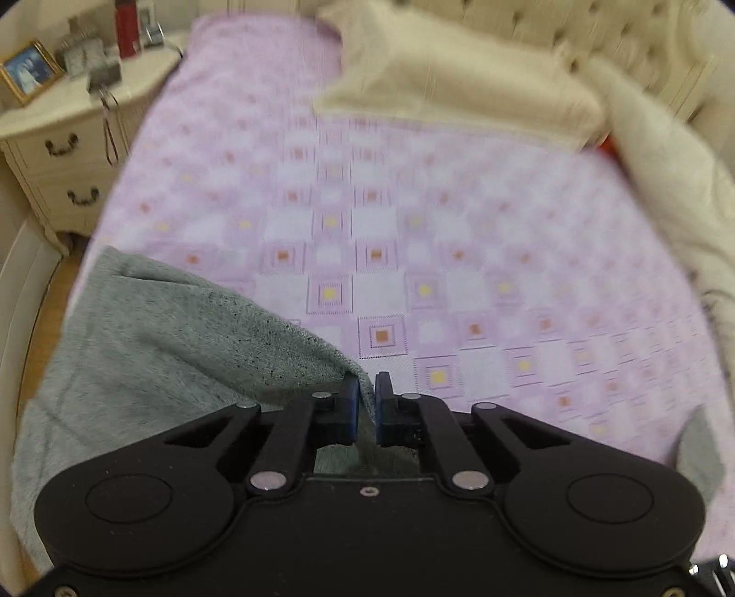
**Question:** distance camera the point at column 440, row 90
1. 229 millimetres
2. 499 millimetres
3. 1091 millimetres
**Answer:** 2.

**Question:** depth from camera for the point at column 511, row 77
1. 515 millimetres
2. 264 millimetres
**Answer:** 1.

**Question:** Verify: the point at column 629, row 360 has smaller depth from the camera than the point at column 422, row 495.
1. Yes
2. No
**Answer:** 2.

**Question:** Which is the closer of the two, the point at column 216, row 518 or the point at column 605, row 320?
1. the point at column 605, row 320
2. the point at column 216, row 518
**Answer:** 2.

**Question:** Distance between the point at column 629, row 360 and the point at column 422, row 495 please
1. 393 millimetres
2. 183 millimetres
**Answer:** 1.

